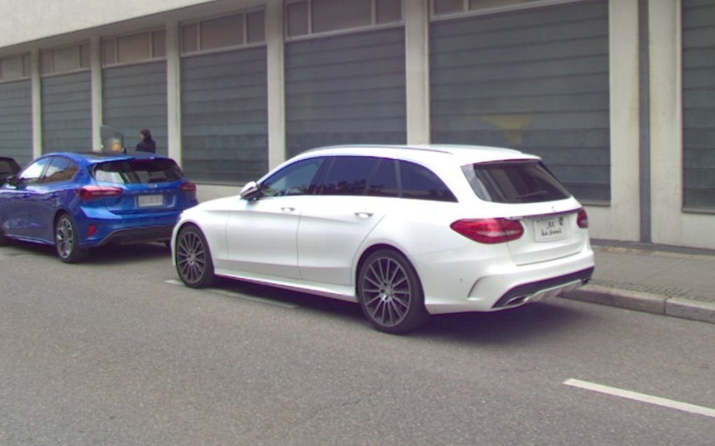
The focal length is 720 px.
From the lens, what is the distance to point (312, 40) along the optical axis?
41.3 ft

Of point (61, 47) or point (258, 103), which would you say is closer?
point (258, 103)

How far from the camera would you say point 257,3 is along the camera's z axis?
43.4 ft

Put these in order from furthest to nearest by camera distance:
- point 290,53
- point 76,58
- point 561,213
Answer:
1. point 76,58
2. point 290,53
3. point 561,213

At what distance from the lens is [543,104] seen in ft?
31.9

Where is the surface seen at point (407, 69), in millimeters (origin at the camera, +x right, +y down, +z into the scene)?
(791, -2332, 11123)

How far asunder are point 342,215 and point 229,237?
1611 millimetres

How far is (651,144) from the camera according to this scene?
873 cm

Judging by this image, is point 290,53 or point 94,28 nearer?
point 290,53

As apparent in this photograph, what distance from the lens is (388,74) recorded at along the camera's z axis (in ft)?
37.9

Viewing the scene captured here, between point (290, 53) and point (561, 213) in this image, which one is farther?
point (290, 53)

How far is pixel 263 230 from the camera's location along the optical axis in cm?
675

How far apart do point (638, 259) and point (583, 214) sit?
249 centimetres

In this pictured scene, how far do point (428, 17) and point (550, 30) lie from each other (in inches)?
82.8

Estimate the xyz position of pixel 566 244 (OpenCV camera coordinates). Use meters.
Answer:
(1.62, 0.16, 5.58)

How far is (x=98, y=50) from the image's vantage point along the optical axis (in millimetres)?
17601

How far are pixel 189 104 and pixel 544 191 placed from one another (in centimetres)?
1132

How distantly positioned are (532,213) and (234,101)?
1002cm

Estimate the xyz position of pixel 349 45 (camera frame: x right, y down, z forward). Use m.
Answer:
(-0.14, -2.91, 11.99)

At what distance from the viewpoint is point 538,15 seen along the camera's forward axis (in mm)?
9631

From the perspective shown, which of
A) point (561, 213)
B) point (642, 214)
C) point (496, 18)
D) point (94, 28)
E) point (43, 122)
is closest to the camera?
point (561, 213)

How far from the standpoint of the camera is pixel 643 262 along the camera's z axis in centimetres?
788

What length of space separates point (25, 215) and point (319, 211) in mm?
6013
